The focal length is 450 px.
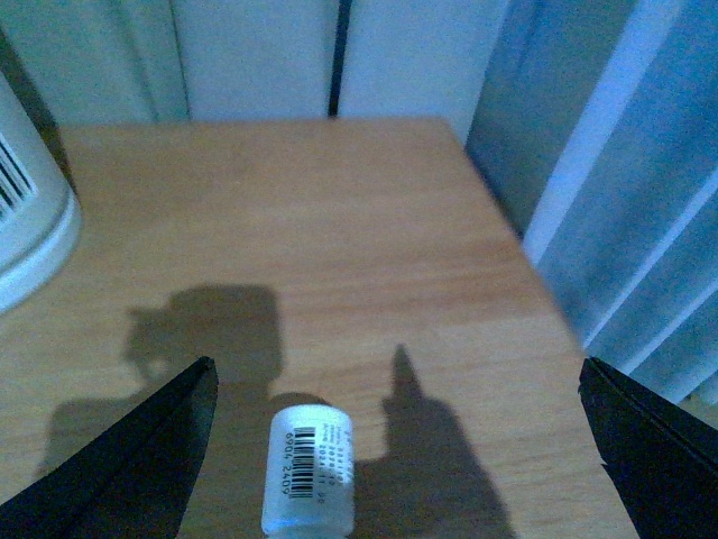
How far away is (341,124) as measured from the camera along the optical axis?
0.34 m

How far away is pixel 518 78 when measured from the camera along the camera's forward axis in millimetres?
340

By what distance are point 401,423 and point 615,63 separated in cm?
23.2

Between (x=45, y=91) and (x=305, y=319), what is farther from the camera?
(x=45, y=91)

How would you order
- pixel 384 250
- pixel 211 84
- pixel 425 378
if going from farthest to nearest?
pixel 211 84 > pixel 384 250 > pixel 425 378

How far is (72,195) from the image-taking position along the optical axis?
0.831 feet

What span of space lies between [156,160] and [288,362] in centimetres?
18.1

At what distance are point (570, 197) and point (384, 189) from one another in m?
0.14

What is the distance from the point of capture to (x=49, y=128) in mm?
311

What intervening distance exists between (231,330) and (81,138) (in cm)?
20.0

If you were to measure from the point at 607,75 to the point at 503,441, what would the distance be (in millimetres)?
215

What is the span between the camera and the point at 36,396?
0.18 meters

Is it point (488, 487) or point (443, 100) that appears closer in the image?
point (488, 487)

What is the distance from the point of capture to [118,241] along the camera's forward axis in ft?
0.81

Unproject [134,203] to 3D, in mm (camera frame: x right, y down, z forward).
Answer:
(-136, -43, 268)

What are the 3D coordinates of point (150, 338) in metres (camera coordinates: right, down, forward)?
(-0.097, 0.030, 0.207)

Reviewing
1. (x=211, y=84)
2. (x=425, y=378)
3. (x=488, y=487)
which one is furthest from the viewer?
(x=211, y=84)

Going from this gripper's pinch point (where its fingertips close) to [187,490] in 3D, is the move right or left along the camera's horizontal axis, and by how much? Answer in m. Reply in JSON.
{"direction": "left", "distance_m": 0.042}

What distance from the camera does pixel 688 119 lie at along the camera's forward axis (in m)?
0.34

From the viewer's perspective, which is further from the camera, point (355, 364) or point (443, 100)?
point (443, 100)

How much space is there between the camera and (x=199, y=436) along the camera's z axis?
0.09m

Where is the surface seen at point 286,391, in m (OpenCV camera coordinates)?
(-0.032, 0.051, 0.195)

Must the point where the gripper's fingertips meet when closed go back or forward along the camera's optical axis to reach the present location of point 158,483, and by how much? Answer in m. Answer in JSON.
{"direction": "back", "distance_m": 0.023}

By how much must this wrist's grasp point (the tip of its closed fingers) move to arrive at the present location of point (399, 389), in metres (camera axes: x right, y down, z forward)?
(0.010, 0.028, 0.099)

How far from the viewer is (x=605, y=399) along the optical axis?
9.1cm

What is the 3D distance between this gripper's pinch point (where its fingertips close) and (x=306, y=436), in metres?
0.07

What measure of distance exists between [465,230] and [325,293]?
100 millimetres
